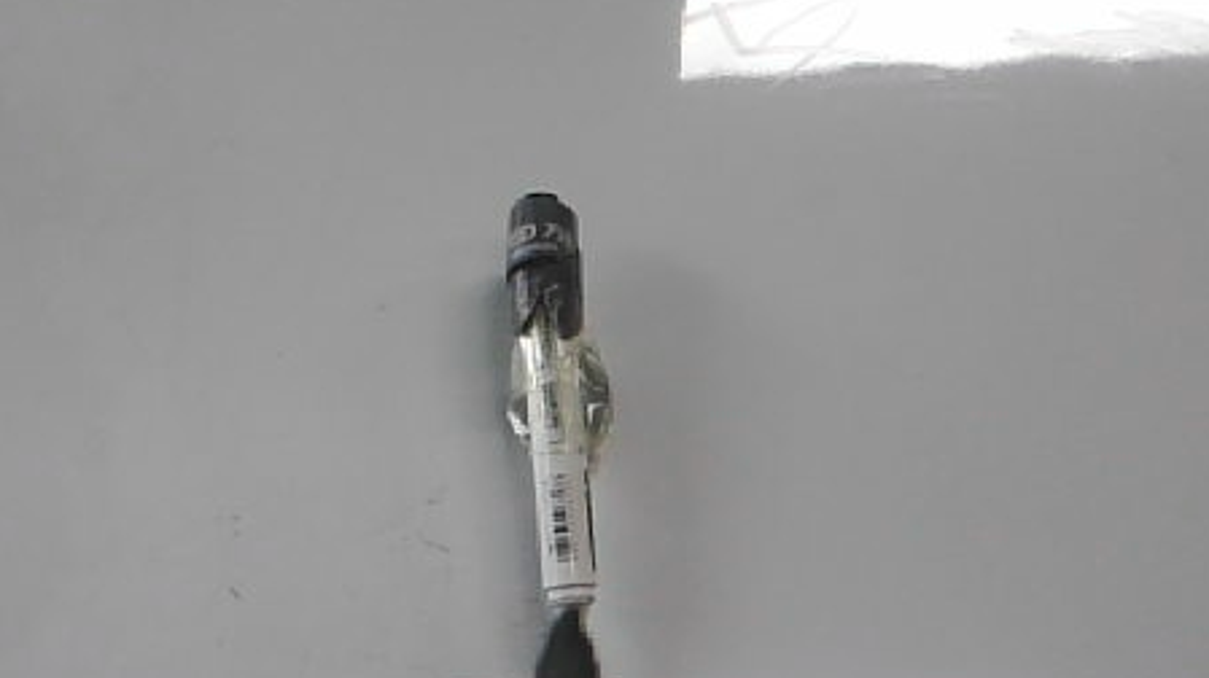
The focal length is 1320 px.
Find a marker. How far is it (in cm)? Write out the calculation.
Pixel: (558, 421)
Edges: (560, 197), (560, 604)
Span in the image = 604 − 197 = 407 px
Physical span ≈ 11.2 cm
Depth = focal length × physical span ÷ span in the image = 1320 × 11.2 ÷ 407 = 36.3 cm
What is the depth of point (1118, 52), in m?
0.41
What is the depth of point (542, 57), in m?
0.41
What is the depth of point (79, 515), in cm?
37.7
